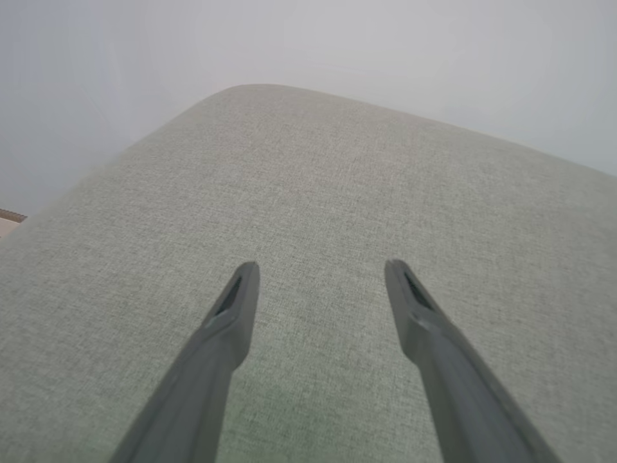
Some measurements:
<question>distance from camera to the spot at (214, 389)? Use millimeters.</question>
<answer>70 millimeters</answer>
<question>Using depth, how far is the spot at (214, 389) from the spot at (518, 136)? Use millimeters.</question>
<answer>614 millimeters</answer>
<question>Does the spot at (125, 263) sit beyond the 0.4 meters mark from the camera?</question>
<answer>no</answer>
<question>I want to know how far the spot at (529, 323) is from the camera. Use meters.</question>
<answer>0.178 meters</answer>
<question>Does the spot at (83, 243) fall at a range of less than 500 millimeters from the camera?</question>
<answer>yes</answer>
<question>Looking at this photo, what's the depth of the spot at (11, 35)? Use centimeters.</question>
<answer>49.3 centimeters</answer>
